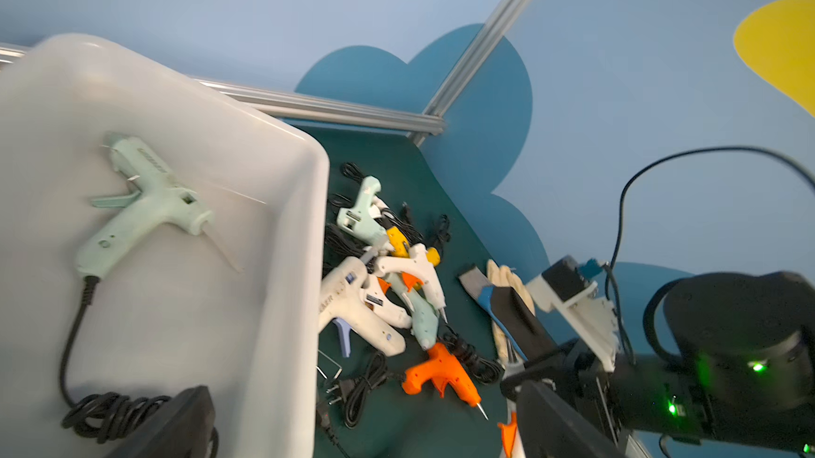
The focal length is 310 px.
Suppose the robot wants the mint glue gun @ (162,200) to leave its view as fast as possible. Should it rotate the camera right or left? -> Right.
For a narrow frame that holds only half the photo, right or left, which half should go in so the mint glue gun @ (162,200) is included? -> Left.
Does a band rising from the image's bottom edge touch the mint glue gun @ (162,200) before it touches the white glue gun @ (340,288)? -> No.
